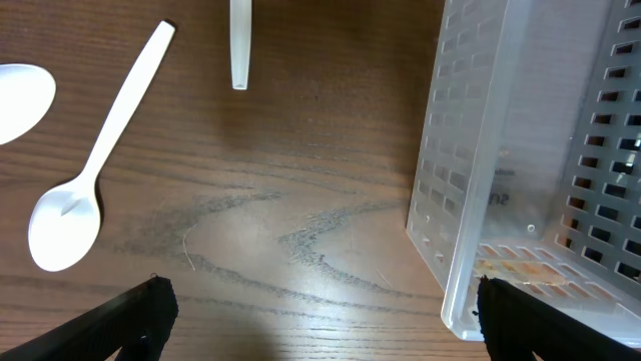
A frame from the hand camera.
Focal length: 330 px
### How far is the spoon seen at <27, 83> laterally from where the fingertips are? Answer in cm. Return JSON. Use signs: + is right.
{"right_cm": -16.1}

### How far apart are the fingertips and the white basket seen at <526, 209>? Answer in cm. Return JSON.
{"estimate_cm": 19.0}

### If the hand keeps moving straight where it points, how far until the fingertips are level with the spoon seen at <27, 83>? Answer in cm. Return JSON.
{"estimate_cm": 11.0}

